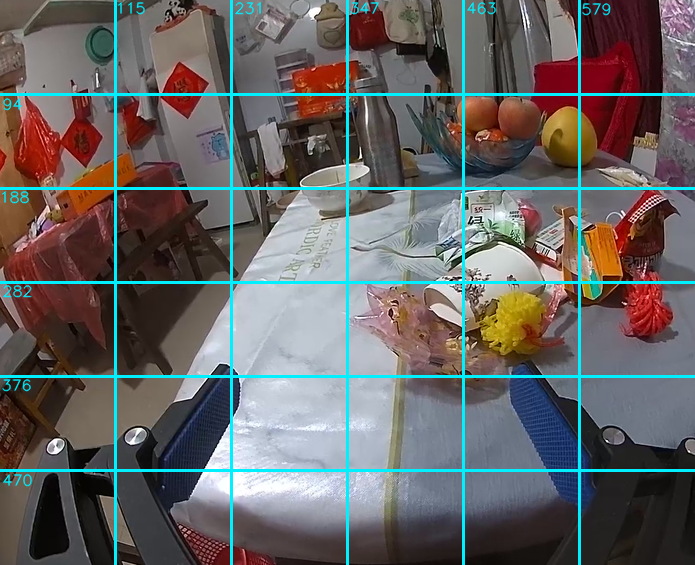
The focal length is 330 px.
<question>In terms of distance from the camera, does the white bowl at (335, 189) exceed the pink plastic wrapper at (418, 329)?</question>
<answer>yes</answer>
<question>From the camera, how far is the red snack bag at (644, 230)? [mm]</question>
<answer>From the look of it, the red snack bag at (644, 230) is 207 millimetres from the camera.</answer>
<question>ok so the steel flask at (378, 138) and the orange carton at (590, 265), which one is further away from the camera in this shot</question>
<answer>Depth comparison of the steel flask at (378, 138) and the orange carton at (590, 265): the farther is the steel flask.</answer>
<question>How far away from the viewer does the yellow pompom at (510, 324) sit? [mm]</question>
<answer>The camera is separated from the yellow pompom at (510, 324) by 206 millimetres.</answer>
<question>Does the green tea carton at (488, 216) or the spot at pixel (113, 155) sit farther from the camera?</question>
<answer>For the green tea carton at (488, 216) versus the spot at pixel (113, 155), the deeper object is the spot at pixel (113, 155).</answer>
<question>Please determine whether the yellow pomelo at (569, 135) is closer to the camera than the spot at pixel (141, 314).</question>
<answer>yes</answer>
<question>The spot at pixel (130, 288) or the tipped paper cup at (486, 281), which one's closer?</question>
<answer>From the camera's viewpoint, the closer of the tipped paper cup at (486, 281) and the spot at pixel (130, 288) is the tipped paper cup at (486, 281).</answer>
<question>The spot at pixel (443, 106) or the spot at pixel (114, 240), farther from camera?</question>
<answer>Of the spot at pixel (443, 106) and the spot at pixel (114, 240), the one with the larger depth is the spot at pixel (443, 106).</answer>
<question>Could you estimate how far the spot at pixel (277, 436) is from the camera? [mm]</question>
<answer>The spot at pixel (277, 436) is at a depth of 206 millimetres.</answer>
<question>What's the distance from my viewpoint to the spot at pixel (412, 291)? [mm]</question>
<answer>Along the camera's viewing axis, the spot at pixel (412, 291) is 309 millimetres out.</answer>
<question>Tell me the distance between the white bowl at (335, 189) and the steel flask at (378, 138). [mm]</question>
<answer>The segment joining the white bowl at (335, 189) and the steel flask at (378, 138) has a length of 138 millimetres.</answer>
